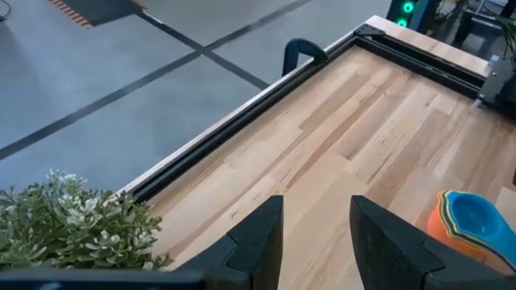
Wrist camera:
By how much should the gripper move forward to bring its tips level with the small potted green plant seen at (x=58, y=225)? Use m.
0.073
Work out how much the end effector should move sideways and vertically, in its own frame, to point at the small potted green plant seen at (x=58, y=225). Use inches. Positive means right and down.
(-6.3, 2.1)
